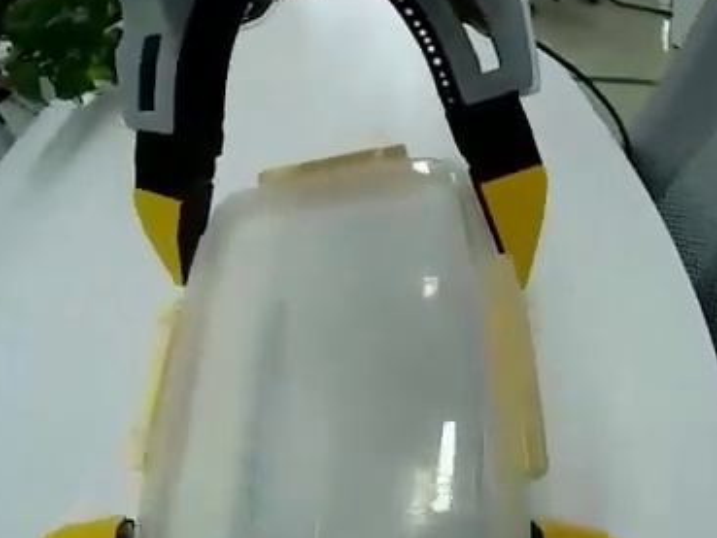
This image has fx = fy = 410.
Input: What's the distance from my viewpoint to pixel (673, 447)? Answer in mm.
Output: 124mm
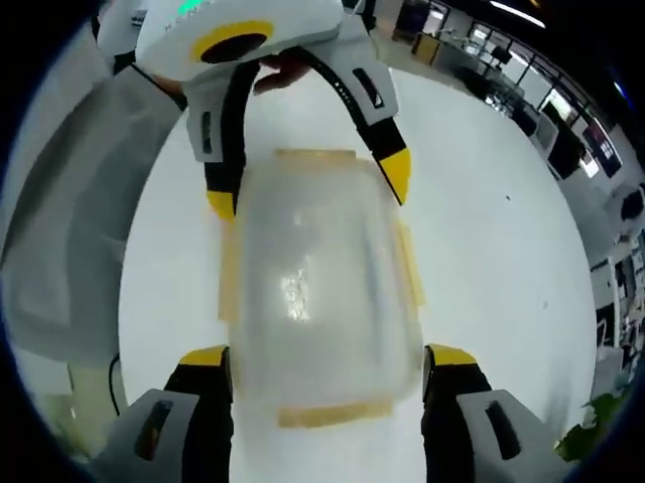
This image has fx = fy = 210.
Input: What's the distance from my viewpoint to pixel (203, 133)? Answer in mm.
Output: 101mm
